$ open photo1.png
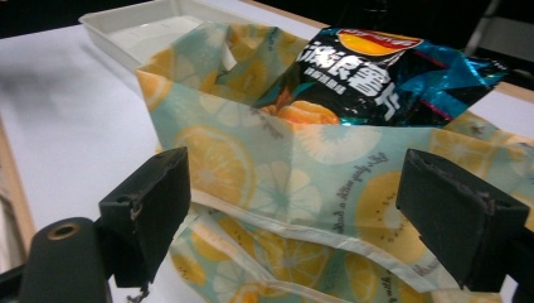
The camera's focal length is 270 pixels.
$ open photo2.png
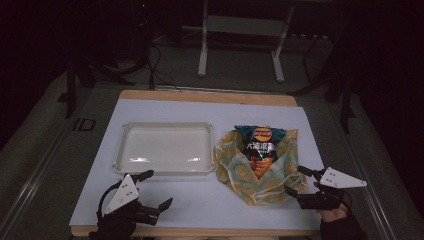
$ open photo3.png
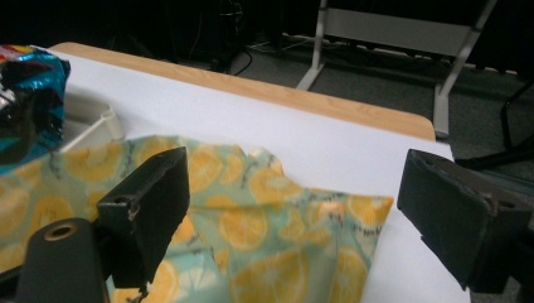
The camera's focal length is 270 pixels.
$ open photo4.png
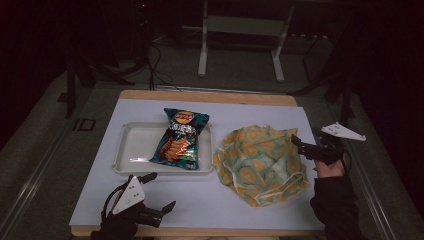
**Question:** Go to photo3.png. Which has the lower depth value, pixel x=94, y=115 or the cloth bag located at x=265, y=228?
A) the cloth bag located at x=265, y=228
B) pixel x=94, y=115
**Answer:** A

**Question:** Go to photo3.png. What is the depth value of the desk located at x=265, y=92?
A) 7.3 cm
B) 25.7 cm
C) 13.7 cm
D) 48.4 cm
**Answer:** D

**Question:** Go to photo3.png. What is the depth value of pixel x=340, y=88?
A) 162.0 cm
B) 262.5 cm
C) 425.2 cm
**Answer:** A

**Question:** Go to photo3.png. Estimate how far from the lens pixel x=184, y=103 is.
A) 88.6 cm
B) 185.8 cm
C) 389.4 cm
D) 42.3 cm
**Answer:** D

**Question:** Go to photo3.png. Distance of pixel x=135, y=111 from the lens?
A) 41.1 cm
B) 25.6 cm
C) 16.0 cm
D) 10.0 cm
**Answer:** A

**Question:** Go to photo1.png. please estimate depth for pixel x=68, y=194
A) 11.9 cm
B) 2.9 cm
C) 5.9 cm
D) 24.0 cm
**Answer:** D

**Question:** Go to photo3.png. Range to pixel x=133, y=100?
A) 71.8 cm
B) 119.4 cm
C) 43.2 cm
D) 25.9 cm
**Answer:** C

